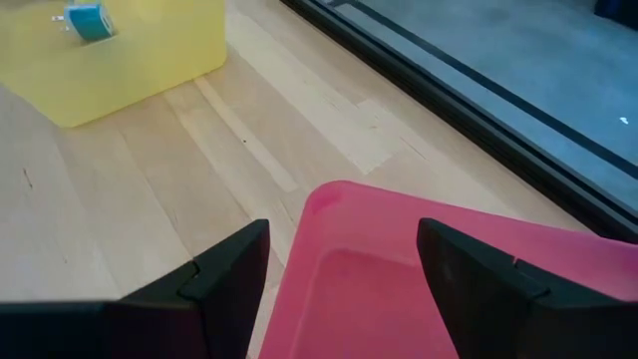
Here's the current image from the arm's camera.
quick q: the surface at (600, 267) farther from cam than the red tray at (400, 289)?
no
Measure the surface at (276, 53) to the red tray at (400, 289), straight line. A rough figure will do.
27 cm
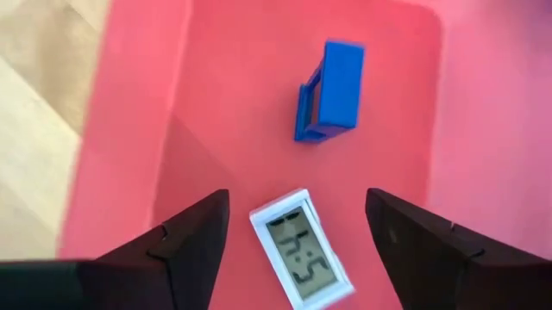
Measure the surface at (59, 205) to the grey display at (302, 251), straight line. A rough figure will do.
14 cm
